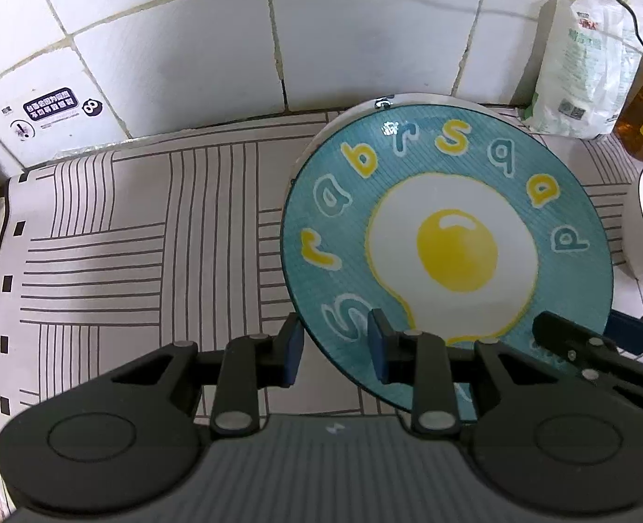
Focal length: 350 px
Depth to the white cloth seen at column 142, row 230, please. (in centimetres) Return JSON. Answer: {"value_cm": 23.9}
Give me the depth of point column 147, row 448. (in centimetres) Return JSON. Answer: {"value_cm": 5.1}
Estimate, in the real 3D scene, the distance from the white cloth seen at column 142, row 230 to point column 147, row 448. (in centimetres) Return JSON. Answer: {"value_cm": 22.2}
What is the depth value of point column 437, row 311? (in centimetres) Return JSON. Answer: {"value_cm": 17.8}
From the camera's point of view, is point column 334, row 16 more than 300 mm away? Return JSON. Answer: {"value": false}
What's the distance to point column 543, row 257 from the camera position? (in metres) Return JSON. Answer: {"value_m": 0.178}
